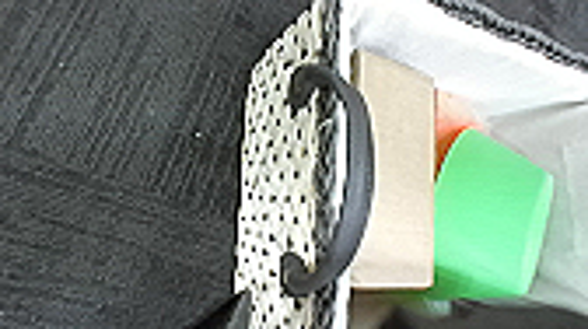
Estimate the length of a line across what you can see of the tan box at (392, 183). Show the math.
Actual size ≈ 16.6 cm
Edges: (392, 64), (392, 285)
Size in the image = 285 - 64 = 221 px
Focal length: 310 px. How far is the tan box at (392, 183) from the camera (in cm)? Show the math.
Distance from the camera = focal length × actual size / size in the image = 310 × 16.6 / 221 = 23.3 cm
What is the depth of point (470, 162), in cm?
31.9
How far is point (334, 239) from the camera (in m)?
0.151
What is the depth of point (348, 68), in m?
0.202
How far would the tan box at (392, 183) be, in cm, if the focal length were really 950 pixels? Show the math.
Distance from the camera = focal length × actual size / size in the image = 950 × 16.6 / 221 = 71.4 cm
